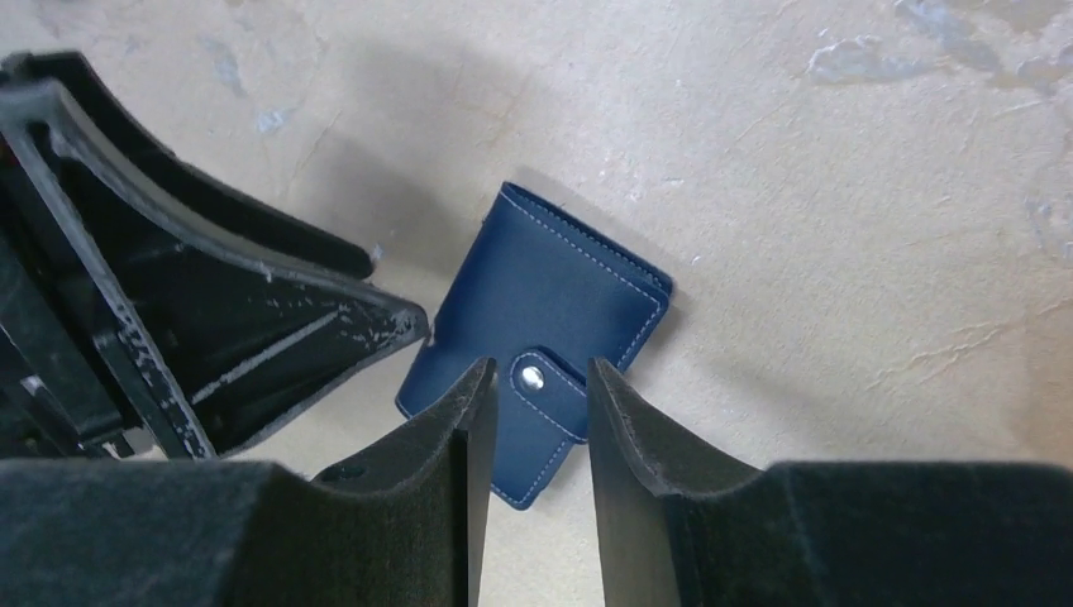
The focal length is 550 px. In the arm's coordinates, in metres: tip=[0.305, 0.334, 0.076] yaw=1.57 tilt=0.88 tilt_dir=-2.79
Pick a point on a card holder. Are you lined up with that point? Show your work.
Card holder: at (557, 300)
Spot straight below the gripper: (596, 344)
Offset right in the image ≈ -0.015 m
Offset up in the image ≈ 0.015 m
Image right, in the arm's axes = (cos(yaw), sin(yaw)) = (cos(1.57), sin(1.57)) = (0.001, 1.000)
Image up, in the arm's axes = (-sin(yaw), cos(yaw)) = (-1.000, 0.001)
Move = offset right × image right + offset up × image up = -0.015 × (0.001, 1.000) + 0.015 × (-1.000, 0.001) = (-0.015, -0.015) m
New position = tip + move = (0.305, 0.334) + (-0.015, -0.015) = (0.290, 0.319) m
Distance to move = √((-0.015)² + (-0.015)²) = 0.021 m
Lined up (within 0.02 m)? 0.021 ≥ 0.02, so no
